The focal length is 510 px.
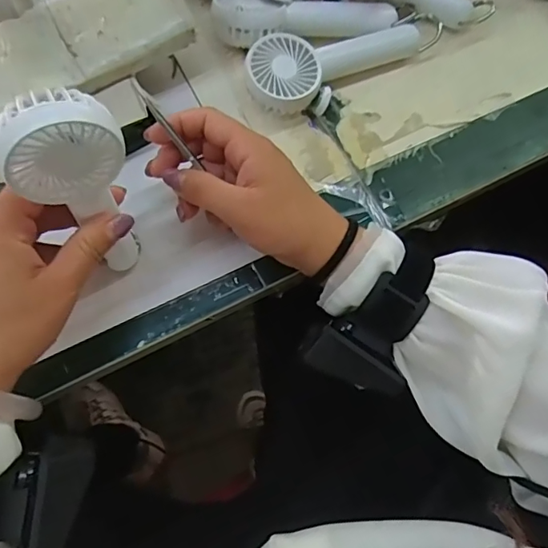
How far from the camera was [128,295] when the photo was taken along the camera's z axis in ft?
1.167

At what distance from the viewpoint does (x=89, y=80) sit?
353 millimetres

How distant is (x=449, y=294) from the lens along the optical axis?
12.10 inches

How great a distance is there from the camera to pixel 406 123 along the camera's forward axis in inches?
15.97

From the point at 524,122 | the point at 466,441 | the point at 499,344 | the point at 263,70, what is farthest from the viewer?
the point at 524,122

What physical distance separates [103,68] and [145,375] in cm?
77.7

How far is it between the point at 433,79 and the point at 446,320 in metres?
0.218

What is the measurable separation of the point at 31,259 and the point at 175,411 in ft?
2.672

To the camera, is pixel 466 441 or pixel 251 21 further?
pixel 251 21

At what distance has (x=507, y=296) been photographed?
0.297m

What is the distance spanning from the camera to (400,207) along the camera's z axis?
38.3cm

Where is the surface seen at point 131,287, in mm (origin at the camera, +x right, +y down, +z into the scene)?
(-100, 9, 359)

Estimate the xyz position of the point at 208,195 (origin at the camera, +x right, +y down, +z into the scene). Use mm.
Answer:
(-40, -47, 310)

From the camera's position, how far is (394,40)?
1.336ft

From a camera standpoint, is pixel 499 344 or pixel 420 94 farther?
pixel 420 94

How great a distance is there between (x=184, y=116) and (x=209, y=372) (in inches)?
30.95

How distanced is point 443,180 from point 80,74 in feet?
0.900

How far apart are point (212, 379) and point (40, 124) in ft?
2.846

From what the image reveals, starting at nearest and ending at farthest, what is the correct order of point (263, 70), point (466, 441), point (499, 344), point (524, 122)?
point (499, 344) → point (466, 441) → point (263, 70) → point (524, 122)

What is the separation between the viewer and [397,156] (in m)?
0.397

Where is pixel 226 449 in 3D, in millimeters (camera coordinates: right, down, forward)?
(-78, 289, 839)

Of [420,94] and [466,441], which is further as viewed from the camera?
[420,94]

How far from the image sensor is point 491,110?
1.351 feet
